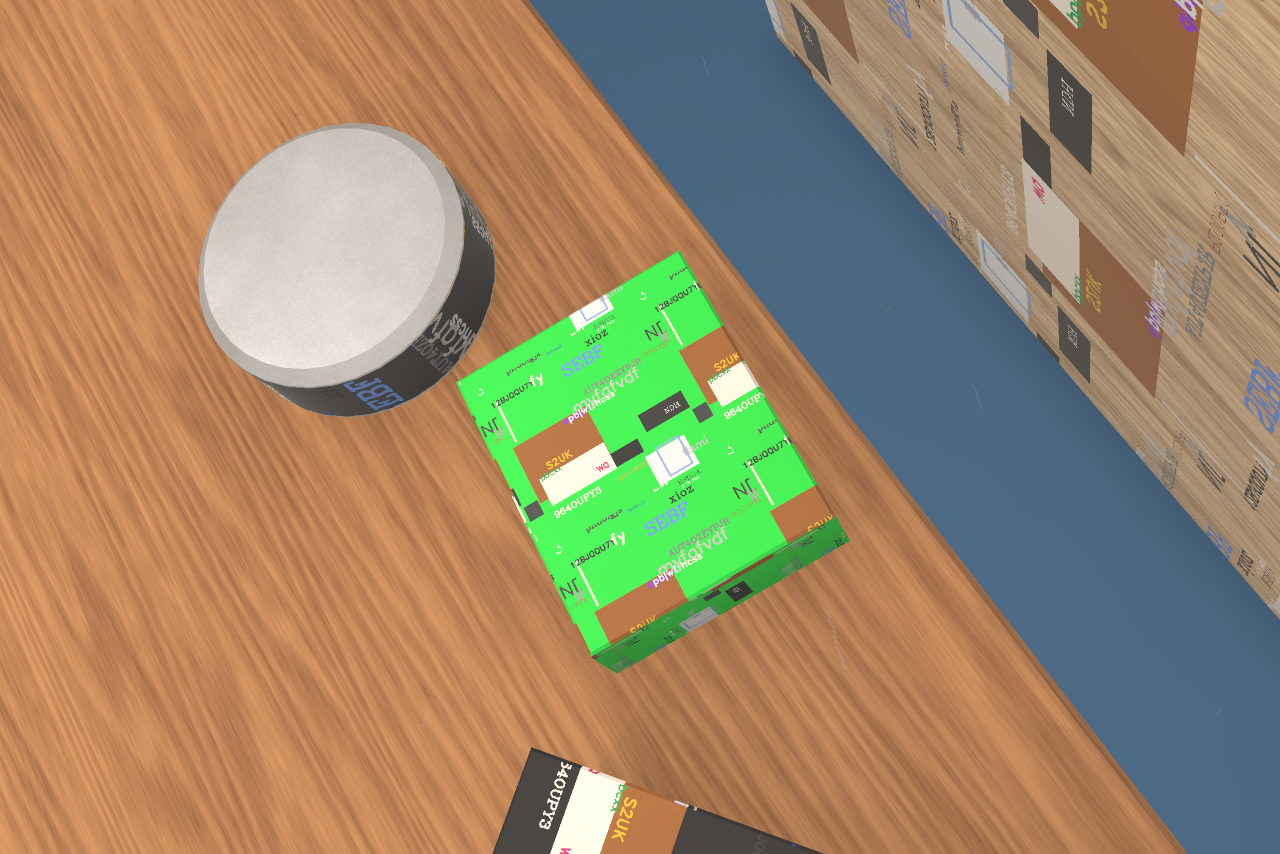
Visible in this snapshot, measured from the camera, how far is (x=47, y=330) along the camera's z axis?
0.516m

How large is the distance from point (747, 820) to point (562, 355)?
0.135m

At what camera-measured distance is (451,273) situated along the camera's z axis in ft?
1.457

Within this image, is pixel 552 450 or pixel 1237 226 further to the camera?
pixel 1237 226

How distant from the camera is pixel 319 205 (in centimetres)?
46.0

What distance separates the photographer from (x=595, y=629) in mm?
404

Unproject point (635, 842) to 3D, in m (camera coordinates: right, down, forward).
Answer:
(-0.001, 0.095, 0.356)

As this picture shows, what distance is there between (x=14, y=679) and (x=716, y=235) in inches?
33.19

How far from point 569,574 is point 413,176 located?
5.09 inches

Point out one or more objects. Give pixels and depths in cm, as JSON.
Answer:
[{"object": "can", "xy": [347, 270], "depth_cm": 45.0}]

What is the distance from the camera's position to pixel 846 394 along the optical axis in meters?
1.175

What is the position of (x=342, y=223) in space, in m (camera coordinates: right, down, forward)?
(-0.087, -0.060, 0.456)

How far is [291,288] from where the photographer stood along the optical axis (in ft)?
1.486

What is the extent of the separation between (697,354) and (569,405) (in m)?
0.038

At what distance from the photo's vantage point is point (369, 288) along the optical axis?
44.6 cm

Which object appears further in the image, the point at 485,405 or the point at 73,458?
the point at 73,458

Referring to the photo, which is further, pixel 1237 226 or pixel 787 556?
pixel 1237 226

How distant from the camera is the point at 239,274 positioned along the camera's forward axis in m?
0.459
